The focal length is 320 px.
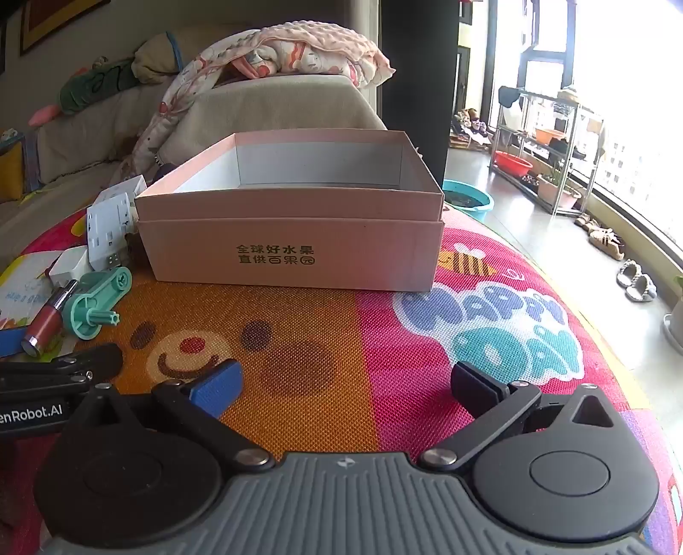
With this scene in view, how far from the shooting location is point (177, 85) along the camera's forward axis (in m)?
0.440

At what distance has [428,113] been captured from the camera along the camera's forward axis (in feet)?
2.957

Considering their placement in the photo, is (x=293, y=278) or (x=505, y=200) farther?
(x=505, y=200)

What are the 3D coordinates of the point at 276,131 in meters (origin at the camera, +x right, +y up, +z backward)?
(-0.078, 0.178, -0.325)

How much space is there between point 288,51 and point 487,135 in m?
3.124

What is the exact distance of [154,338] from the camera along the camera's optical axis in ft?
0.552

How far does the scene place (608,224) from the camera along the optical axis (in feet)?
4.864

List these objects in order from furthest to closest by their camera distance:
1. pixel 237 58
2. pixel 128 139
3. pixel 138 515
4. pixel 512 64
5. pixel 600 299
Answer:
pixel 512 64 > pixel 600 299 > pixel 128 139 > pixel 237 58 > pixel 138 515

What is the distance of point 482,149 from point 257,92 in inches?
120.63

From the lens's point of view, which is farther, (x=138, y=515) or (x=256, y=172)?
(x=256, y=172)

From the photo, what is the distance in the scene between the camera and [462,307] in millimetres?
195

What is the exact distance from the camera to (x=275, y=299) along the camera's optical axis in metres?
0.200

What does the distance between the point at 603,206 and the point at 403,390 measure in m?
2.214

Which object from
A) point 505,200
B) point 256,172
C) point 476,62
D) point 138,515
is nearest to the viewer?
point 138,515

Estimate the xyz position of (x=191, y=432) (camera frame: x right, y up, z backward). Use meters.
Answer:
(-0.037, -0.034, -0.064)

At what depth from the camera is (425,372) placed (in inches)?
6.17

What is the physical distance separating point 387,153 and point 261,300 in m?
0.232

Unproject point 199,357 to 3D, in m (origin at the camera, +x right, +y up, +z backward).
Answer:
(-0.080, -0.038, -0.160)

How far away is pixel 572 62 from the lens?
1493mm

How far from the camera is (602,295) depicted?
1.101 meters

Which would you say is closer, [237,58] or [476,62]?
[237,58]

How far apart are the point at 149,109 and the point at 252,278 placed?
1.105 m

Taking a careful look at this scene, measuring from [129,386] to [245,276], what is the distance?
0.103m
